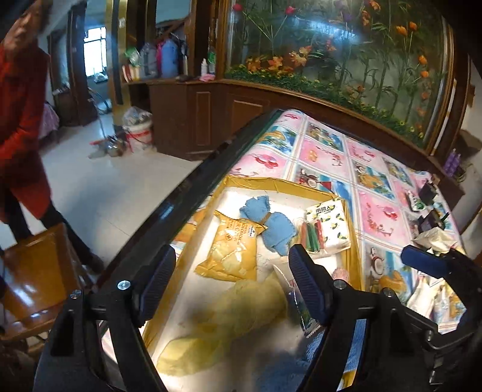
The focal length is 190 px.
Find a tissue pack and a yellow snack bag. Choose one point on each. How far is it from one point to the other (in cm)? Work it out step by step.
Tissue pack: pixel (328, 226), depth ~ 20.8 cm
Yellow snack bag: pixel (232, 250), depth ~ 19.1 cm
Offset across the image ~ 12.2 cm
Depth offset = 20.8 - 19.1 = 1.7 cm
Distance = sqrt(offset across the image**2 + depth offset**2) = sqrt(12.2**2 + 1.7**2) = 12.3 cm
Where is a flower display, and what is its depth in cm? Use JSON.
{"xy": [331, 60], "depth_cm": 88.7}
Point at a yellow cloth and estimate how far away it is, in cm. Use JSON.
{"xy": [226, 325], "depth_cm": 13.2}
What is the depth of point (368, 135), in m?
1.03
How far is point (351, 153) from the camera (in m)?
0.47
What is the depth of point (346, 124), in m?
1.07
